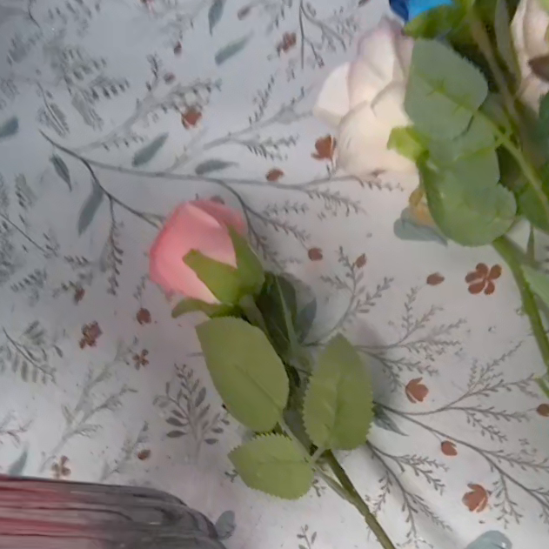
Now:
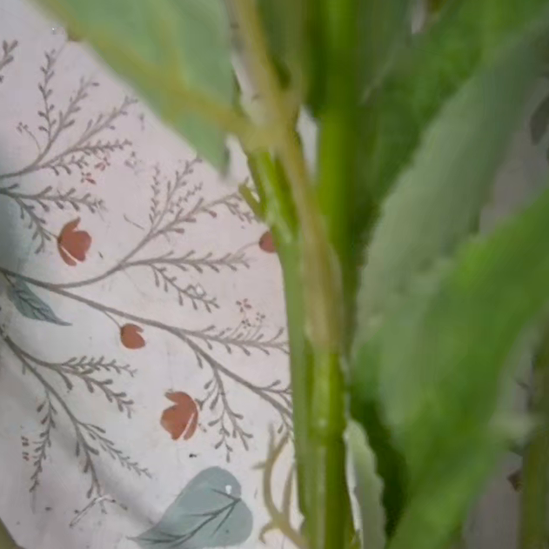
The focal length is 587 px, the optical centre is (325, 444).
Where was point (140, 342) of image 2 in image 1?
[453, 452]
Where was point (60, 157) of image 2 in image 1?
[413, 343]
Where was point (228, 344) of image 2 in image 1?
[511, 462]
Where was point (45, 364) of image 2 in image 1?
[388, 455]
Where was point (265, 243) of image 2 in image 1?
[544, 412]
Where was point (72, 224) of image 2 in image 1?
[416, 380]
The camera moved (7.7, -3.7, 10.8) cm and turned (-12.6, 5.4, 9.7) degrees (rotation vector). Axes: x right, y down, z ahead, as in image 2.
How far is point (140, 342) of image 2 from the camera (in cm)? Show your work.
Same point in image 1: (453, 452)
Lens distortion: small, but non-square pixels can throw off triangulation
Depth ≈ 15.5 cm
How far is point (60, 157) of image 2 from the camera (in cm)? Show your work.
Same point in image 1: (413, 343)
Lens distortion: small, but non-square pixels can throw off triangulation
Depth ≈ 16.3 cm
